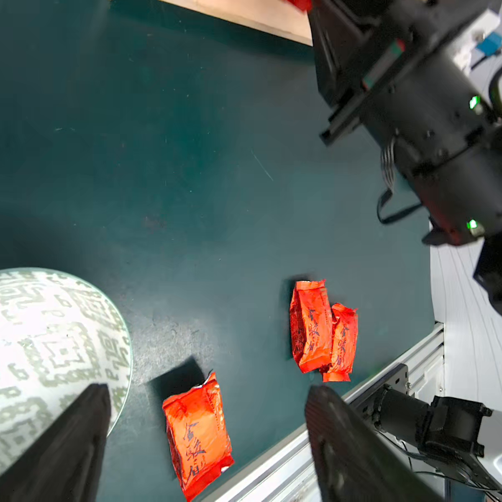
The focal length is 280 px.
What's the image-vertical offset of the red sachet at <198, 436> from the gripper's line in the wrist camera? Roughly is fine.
Offset is 0.16 metres down.

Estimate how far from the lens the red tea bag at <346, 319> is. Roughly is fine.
About 0.37 metres.

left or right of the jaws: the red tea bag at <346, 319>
For the red tea bag at <346, 319>, it's right.

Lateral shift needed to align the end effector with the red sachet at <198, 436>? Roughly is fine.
Should be 0.01 metres to the left.

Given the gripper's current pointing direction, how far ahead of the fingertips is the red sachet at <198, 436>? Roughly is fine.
Approx. 0.08 metres.

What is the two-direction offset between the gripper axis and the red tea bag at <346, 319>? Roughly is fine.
Move 0.18 metres to the right and 0.16 metres down.

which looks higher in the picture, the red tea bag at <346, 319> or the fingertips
In the picture, the red tea bag at <346, 319> appears higher than the fingertips.

